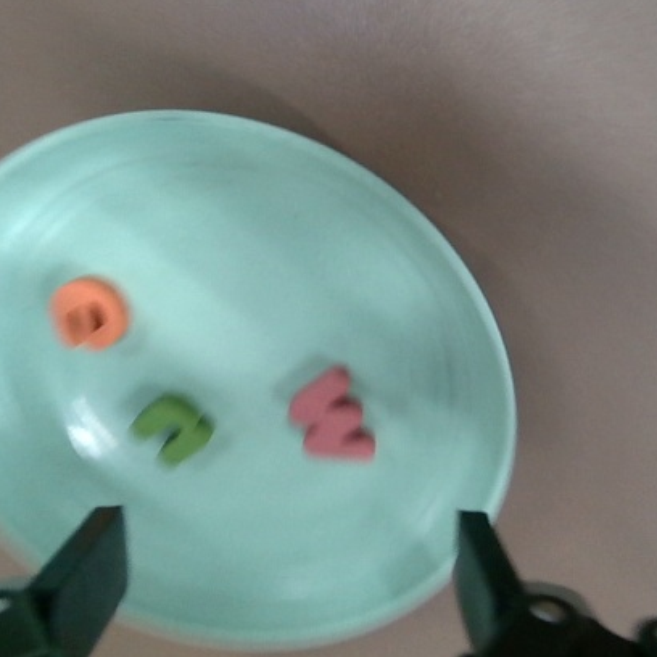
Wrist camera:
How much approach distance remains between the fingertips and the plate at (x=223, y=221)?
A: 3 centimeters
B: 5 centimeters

B

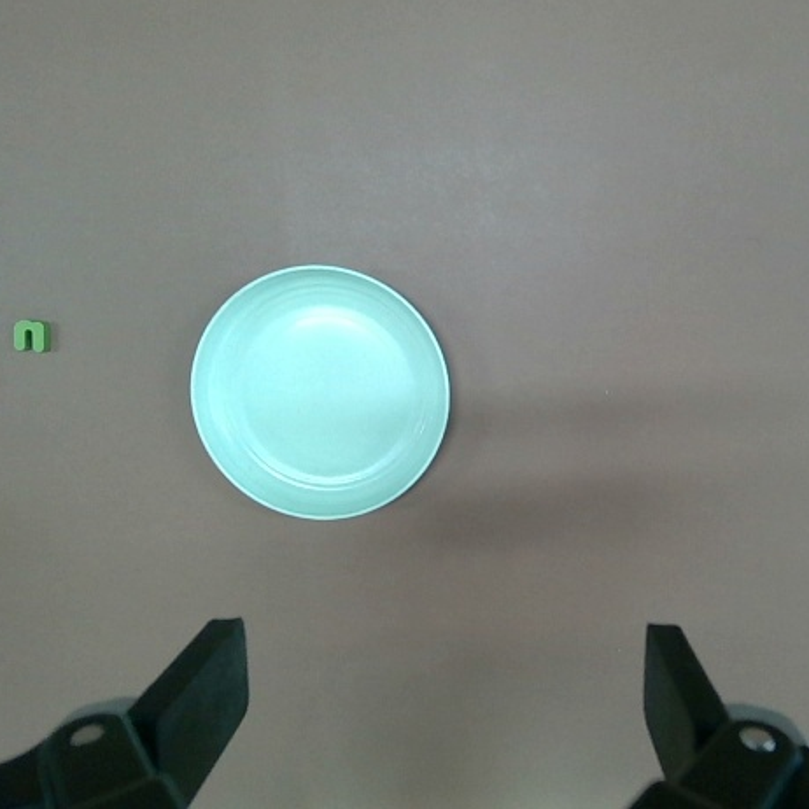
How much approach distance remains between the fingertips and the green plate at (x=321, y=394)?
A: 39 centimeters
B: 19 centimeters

A

